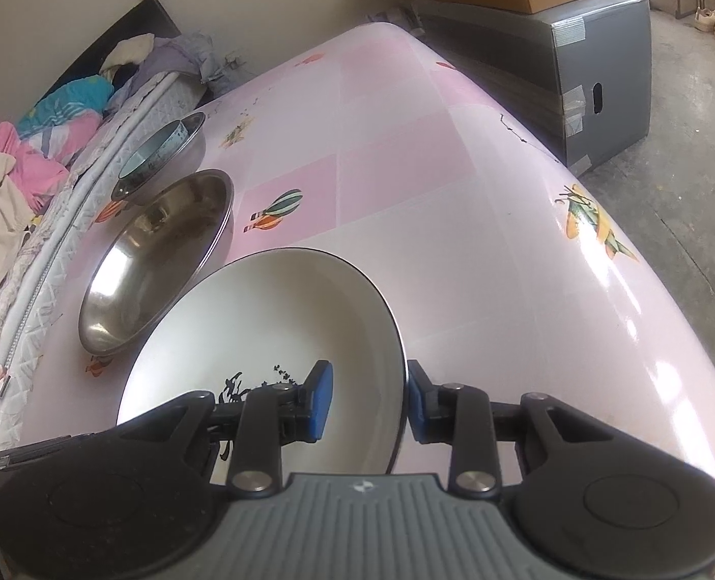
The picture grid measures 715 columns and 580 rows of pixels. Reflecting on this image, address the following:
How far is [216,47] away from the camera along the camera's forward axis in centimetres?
158.0

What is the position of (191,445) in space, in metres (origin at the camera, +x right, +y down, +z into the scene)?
(-0.034, 0.032, 0.068)

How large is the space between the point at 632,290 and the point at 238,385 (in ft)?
0.678

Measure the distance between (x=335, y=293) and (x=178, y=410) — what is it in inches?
4.09

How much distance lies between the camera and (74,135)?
3.451 feet

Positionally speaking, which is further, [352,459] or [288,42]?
[288,42]

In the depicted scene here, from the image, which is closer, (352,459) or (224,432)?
(224,432)

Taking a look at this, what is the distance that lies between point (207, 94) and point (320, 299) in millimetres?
1857

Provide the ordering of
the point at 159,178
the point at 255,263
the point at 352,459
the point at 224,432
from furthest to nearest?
the point at 159,178 → the point at 255,263 → the point at 352,459 → the point at 224,432

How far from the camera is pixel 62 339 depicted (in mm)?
366

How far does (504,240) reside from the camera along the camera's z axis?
196 mm

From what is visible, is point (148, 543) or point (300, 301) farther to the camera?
point (300, 301)

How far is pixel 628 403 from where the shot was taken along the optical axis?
12.5cm

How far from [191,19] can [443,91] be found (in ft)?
6.158

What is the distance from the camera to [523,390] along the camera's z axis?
14.9 cm

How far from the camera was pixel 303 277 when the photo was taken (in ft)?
0.614

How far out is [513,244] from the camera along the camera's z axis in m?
0.191

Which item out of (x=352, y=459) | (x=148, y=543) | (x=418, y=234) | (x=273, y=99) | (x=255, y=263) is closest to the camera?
(x=148, y=543)

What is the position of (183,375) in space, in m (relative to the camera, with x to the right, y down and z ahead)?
(-0.099, 0.049, 0.197)

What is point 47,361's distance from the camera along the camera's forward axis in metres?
0.358

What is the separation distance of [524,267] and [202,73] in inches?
66.83

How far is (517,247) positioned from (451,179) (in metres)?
0.076

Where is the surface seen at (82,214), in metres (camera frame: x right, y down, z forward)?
(-0.723, -0.193, 0.795)
